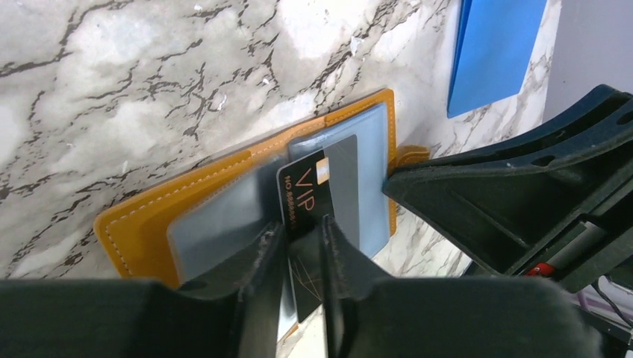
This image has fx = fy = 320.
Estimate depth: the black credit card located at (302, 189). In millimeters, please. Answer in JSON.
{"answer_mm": 141}

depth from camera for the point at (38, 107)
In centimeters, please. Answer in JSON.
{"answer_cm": 8.5}

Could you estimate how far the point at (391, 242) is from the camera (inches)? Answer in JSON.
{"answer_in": 9.6}

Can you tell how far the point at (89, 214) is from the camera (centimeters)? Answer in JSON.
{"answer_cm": 10.0}

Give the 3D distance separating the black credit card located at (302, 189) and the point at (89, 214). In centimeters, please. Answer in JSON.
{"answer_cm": 7.7}

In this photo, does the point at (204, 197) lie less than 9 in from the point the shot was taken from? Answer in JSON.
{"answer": true}

